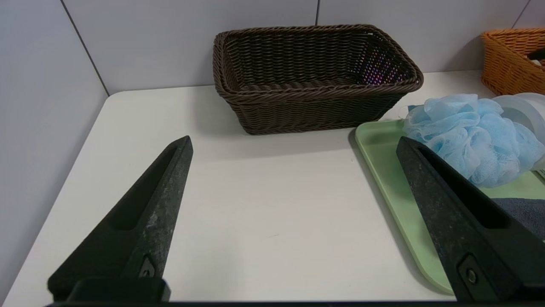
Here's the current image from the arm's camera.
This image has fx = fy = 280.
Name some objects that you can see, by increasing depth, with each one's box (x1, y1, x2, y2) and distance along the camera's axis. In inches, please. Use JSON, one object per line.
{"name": "dark gray cloth", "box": [493, 198, 545, 240], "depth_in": 11.4}
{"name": "white plastic container", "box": [493, 93, 545, 170], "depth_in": 13.1}
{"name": "green tray", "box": [355, 120, 545, 294], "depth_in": 16.9}
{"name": "orange wicker basket", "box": [481, 28, 545, 95], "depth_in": 19.0}
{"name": "dark brown wicker basket", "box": [213, 25, 423, 134], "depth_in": 21.2}

